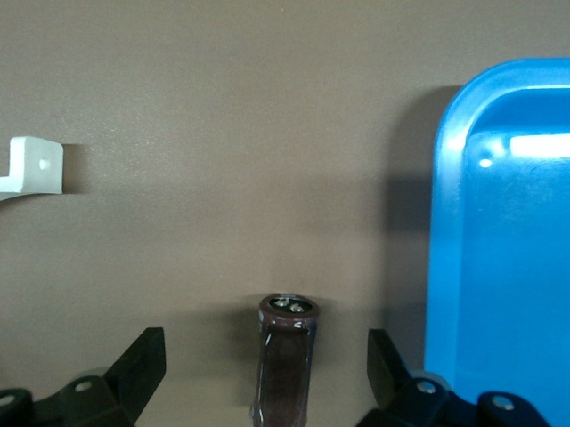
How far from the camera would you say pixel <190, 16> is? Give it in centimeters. Approximately 16.6 centimetres
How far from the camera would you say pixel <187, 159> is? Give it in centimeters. Approximately 17.4 centimetres
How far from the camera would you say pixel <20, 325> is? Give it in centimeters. Approximately 18.5 centimetres
